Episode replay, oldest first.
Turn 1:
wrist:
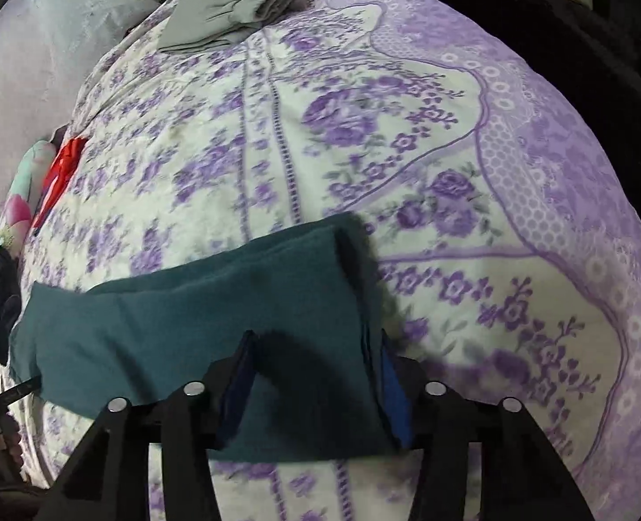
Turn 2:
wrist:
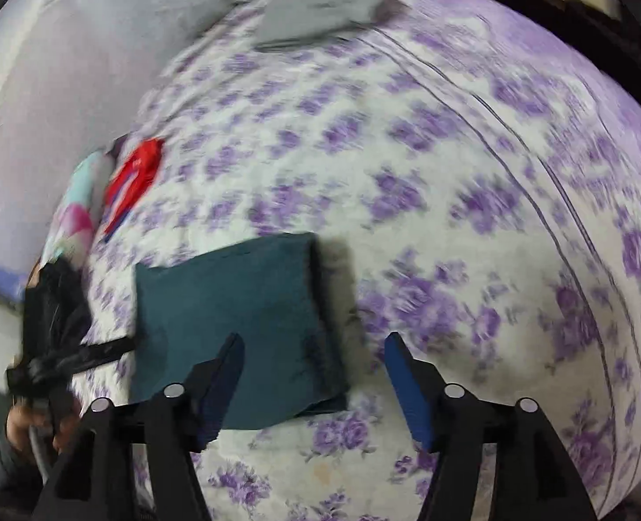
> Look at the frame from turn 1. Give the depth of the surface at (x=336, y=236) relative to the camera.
13.0 cm
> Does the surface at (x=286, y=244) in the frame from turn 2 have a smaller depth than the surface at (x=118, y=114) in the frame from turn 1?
yes
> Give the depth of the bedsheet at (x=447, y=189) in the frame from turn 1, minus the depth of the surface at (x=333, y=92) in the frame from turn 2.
-17.6 cm
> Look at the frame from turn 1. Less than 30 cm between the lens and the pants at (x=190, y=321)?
yes
